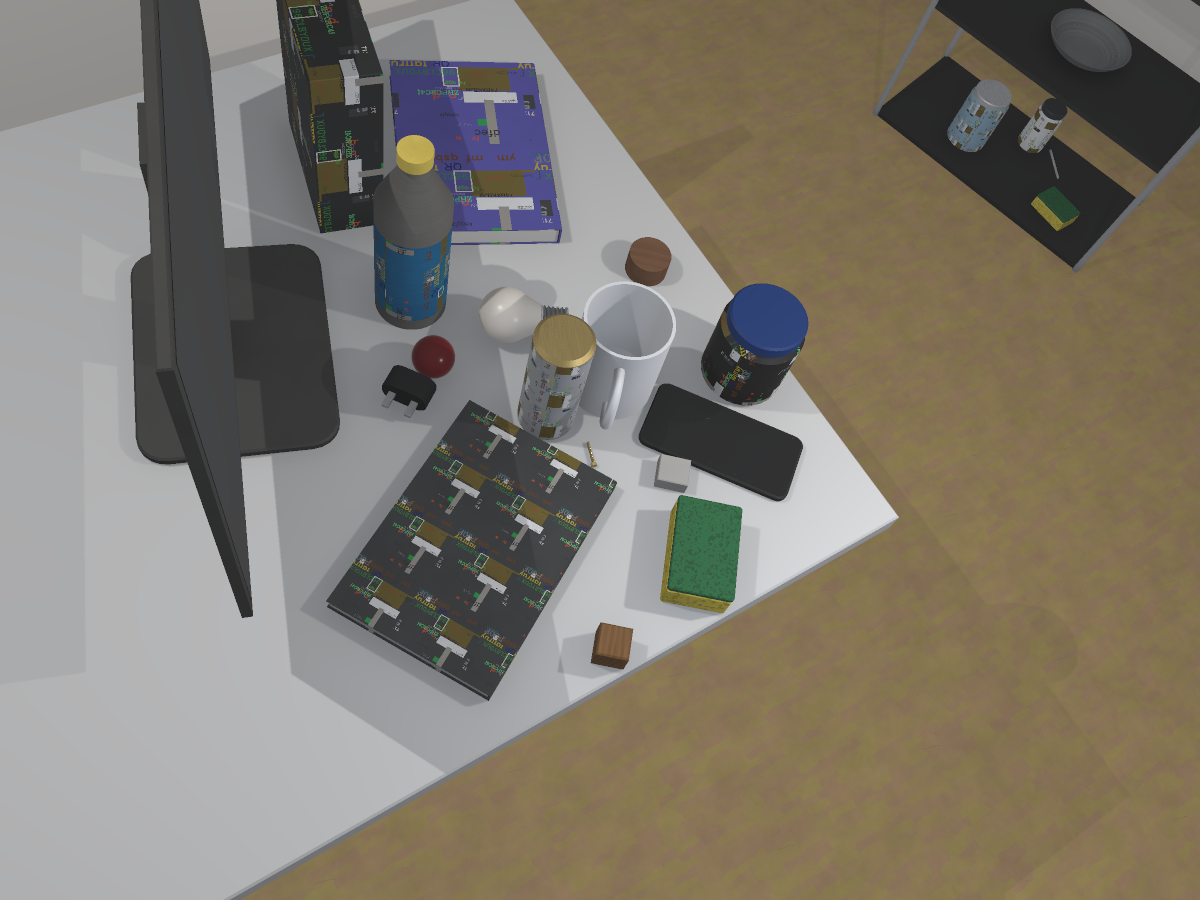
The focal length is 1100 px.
the depth at the cube near 612,646?
(1) 90.2 cm
(2) 61.7 cm
(3) 28.9 cm
(4) 42.2 cm
Answer: 1
What's the distance from my viewpoint to the phone near 721,441?
(1) 103.4 cm
(2) 65.1 cm
(3) 164.2 cm
(4) 260.8 cm
Answer: 1
What is the distance between the camera and the block near 672,473?
(1) 193.2 cm
(2) 99.9 cm
(3) 51.7 cm
(4) 26.7 cm
Answer: 2
In terms of distance from the camera, by what margin does point 539,738 exceed point 750,446?
(1) 71.0 cm
(2) 39.2 cm
(3) 21.7 cm
Answer: 1
Is the jar near 754,344 nearer to the camera than point 1130,322, or the other way round?
(1) the jar near 754,344
(2) point 1130,322
Answer: 1
Taking 500 cm as the threshold, is point 1175,304 beyond it from the camera?
(1) Yes
(2) No
Answer: 2
